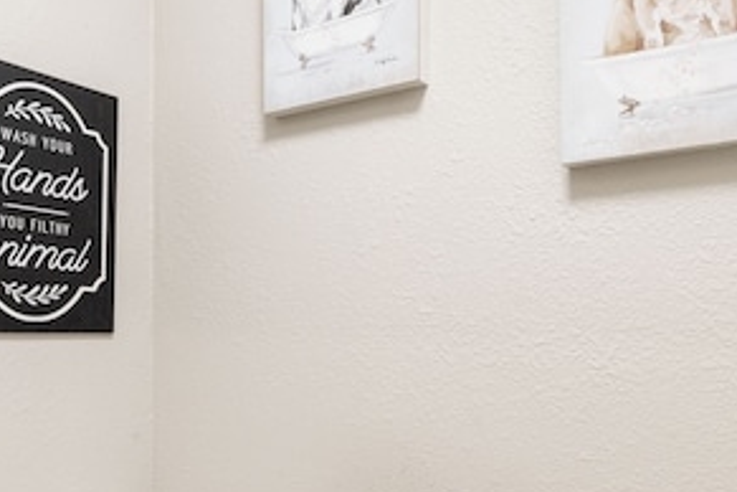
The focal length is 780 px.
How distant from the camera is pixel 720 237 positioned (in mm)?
1175

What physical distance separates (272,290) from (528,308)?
0.46 metres

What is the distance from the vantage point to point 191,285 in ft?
5.11

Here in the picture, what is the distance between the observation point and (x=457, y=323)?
4.29 ft

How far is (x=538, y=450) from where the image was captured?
1235 millimetres

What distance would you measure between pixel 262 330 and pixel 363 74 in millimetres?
489

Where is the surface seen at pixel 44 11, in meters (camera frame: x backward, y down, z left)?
(-1.42, -0.44, 0.60)

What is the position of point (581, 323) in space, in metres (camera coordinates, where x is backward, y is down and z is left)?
(-1.23, 0.12, -0.30)

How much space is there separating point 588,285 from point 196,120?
0.82m

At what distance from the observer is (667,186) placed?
121 centimetres

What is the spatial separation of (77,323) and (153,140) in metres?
0.45

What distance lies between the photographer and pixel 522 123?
1.30 meters

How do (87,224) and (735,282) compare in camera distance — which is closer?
(735,282)

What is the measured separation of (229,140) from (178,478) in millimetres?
692

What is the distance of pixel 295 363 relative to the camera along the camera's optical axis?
1428mm

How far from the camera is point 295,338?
1434mm

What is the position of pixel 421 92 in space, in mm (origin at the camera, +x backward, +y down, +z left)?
(-1378, -248, -76)

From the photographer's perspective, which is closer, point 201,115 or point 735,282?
point 735,282

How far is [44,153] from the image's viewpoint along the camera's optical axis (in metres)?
1.37

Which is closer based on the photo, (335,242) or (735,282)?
(735,282)

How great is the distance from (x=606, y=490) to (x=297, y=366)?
1.78 feet
